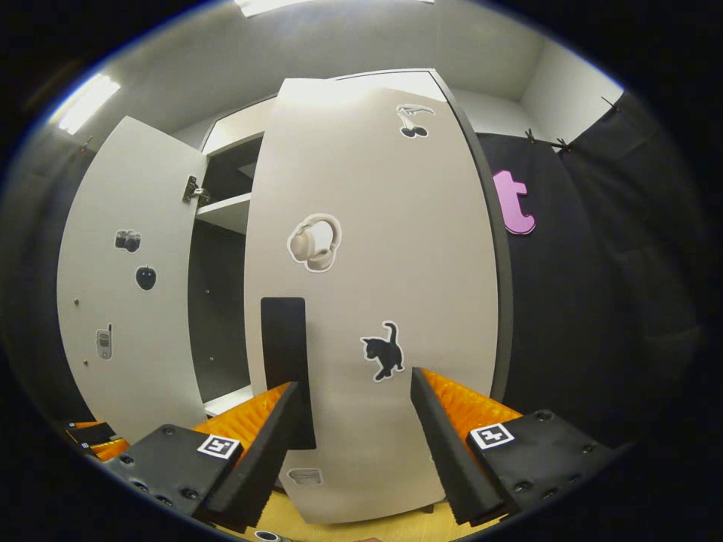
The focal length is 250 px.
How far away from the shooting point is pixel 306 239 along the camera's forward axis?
0.258 m

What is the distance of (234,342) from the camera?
0.508 metres

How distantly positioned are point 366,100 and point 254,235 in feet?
0.945

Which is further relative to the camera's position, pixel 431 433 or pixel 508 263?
pixel 508 263

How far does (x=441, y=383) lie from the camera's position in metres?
0.126

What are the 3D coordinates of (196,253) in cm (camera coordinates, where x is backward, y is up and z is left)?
(-40.2, 4.3, 33.4)

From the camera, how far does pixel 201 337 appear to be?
0.397 m

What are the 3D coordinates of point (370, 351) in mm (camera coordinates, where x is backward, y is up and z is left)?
(-230, -93, -10)

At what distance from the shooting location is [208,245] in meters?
0.443

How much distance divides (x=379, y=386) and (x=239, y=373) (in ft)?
1.507

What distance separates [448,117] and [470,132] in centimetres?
4.4

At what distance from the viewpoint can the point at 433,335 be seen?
0.224m

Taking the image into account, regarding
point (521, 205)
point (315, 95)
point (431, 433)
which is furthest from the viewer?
point (521, 205)

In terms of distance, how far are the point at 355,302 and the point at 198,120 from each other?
234.2 centimetres

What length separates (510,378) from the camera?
626mm

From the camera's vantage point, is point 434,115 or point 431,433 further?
point 434,115

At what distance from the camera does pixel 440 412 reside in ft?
0.307

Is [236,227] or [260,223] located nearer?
[260,223]

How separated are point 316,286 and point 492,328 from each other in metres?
0.192

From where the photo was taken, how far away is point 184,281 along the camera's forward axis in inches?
14.38

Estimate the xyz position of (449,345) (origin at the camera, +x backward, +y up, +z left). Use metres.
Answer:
(-0.220, -0.084, -0.090)

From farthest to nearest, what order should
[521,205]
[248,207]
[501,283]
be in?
[521,205] > [248,207] > [501,283]

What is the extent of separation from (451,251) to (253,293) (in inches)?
8.88
